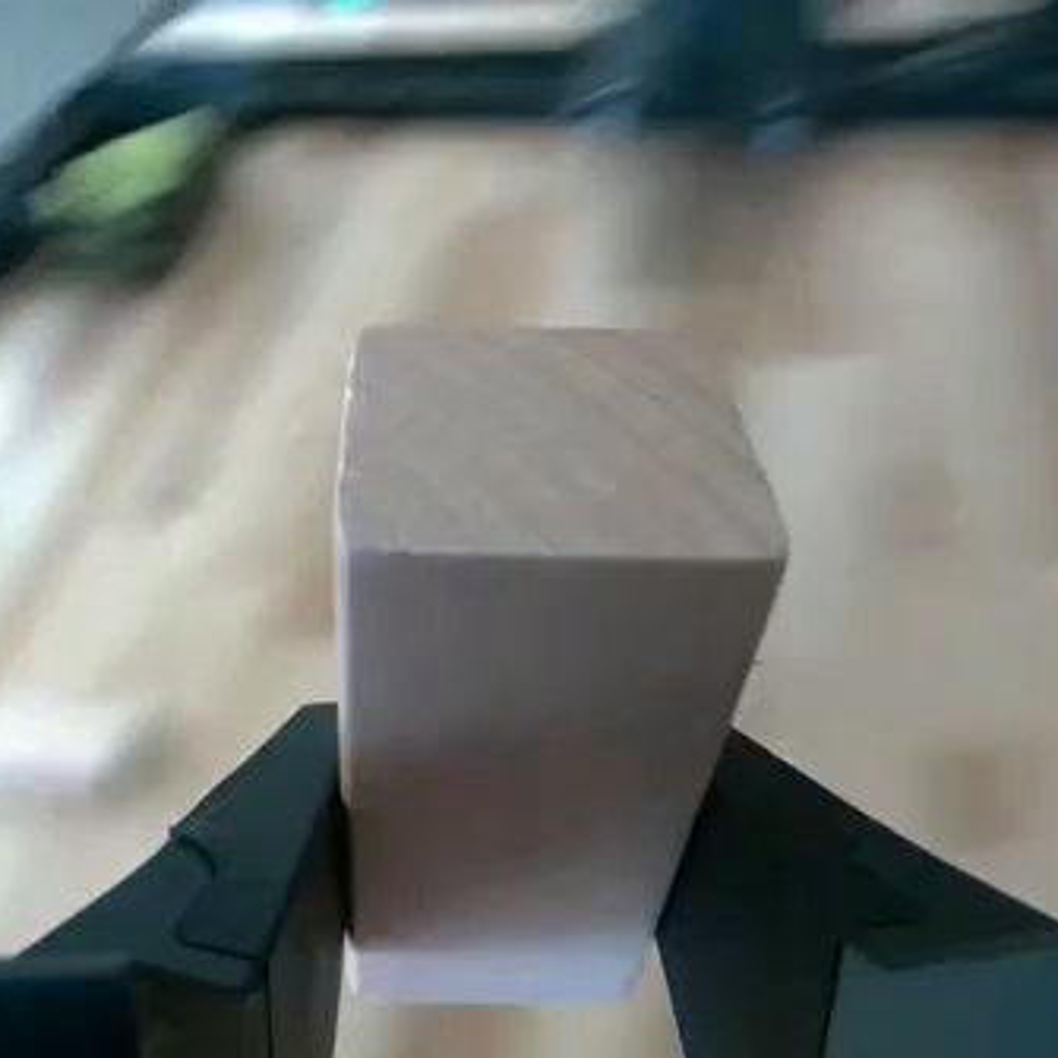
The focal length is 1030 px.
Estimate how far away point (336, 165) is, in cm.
60.2
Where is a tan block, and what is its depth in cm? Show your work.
Location: (560, 522)
Edge pixels: (342, 666), (750, 666)
Apparent size = 750 - 342 = 408 px
True size: about 2.9 cm
Depth = focal length * true size / apparent size = 1030 * 2.9 / 408 = 7.3 cm
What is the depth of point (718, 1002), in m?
0.080
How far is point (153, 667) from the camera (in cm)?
37.2
